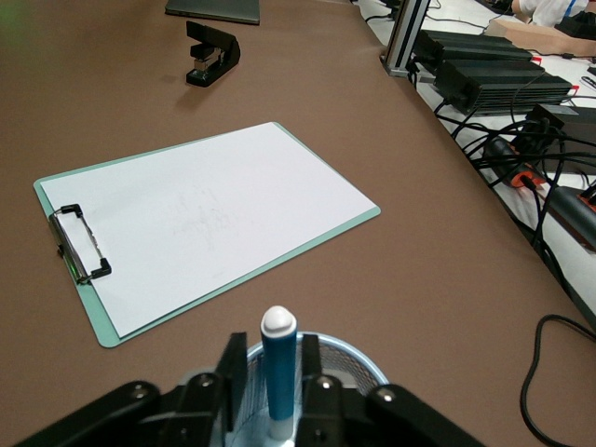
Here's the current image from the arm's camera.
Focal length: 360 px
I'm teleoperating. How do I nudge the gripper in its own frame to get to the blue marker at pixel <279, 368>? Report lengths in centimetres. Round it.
0 centimeters right, 0 centimeters down and 1 centimeter back.

